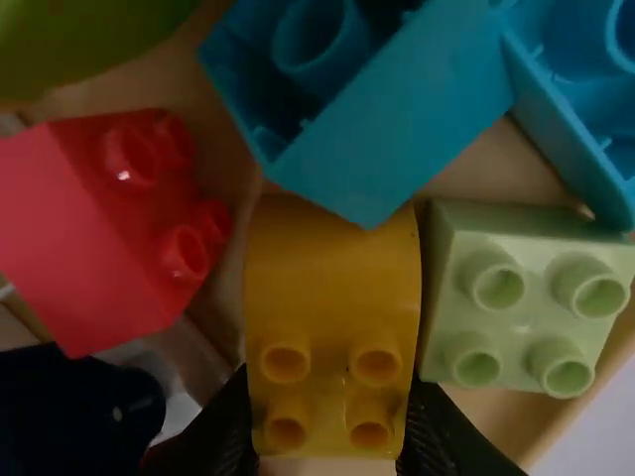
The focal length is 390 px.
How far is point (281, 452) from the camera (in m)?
0.075
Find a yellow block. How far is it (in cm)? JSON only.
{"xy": [332, 317], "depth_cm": 6.4}
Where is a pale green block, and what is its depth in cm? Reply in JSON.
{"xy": [526, 298], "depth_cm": 6.5}
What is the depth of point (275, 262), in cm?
6.2
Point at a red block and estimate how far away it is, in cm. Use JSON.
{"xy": [110, 219], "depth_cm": 5.1}
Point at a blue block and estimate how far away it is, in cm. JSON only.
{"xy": [407, 119], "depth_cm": 5.2}
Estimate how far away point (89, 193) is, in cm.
4.9
